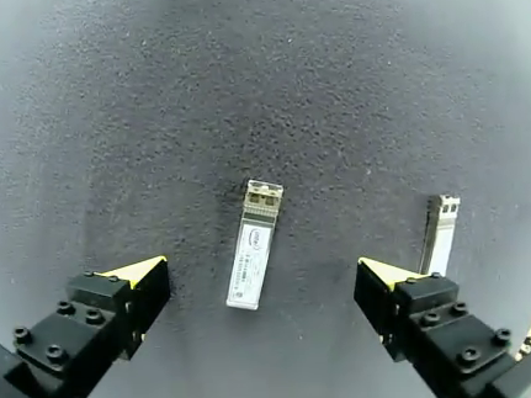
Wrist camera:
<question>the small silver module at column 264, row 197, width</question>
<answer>1.3 cm</answer>
